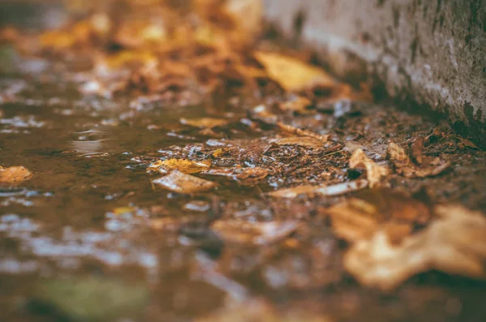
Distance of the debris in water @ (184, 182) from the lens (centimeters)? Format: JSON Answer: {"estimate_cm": 42.2}
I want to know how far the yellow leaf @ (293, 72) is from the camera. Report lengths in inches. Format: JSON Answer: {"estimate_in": 29.0}
